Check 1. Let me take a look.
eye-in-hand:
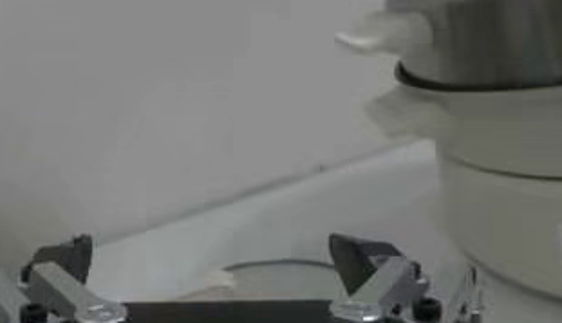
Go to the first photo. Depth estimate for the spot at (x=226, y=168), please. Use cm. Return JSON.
{"estimate_cm": 75.3}
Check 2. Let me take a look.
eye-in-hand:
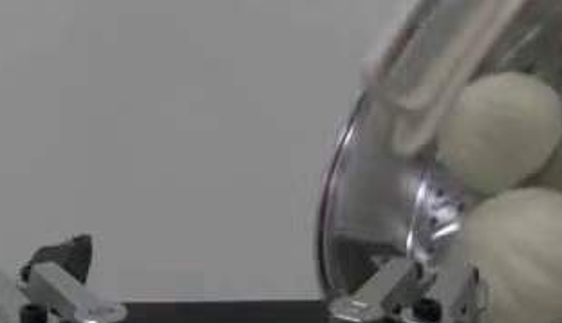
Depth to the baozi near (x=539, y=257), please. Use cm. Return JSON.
{"estimate_cm": 29.3}
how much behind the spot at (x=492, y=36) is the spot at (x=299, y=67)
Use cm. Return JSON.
{"estimate_cm": 29.1}
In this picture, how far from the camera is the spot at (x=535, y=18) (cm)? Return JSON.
{"estimate_cm": 42.2}
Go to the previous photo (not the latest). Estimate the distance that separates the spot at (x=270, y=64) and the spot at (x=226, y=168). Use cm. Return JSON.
{"estimate_cm": 14.3}
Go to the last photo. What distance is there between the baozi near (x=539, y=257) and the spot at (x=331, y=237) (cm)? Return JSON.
{"estimate_cm": 12.9}
